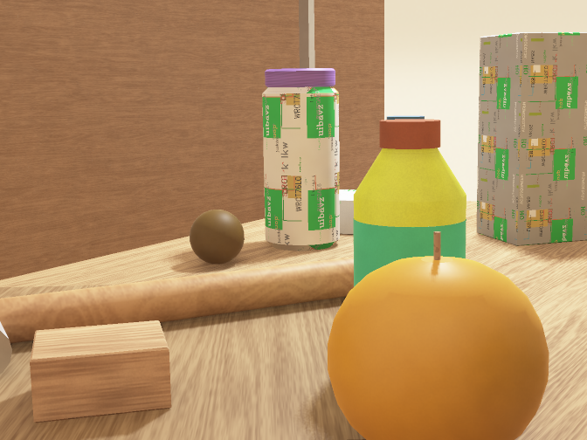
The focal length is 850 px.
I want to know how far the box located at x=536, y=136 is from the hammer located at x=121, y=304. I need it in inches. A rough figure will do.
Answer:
16 inches
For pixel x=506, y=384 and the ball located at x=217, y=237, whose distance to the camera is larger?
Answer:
The ball located at x=217, y=237
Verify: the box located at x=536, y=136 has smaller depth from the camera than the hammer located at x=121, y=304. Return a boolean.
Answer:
False
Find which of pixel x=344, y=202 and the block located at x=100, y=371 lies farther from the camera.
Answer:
Pixel x=344, y=202
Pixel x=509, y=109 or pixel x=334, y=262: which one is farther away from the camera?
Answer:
Pixel x=509, y=109
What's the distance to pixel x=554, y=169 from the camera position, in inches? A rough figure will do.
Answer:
28 inches
